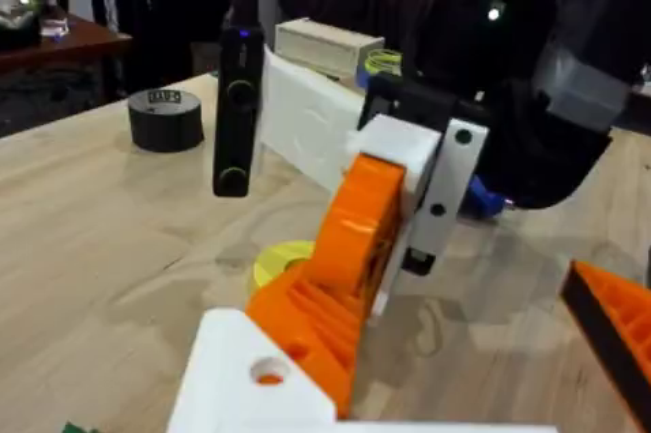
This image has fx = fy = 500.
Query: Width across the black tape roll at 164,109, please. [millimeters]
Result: It's about 79 millimeters across.
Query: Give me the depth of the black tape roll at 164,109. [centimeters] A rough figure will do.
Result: Roughly 59 centimeters from the viewpoint.
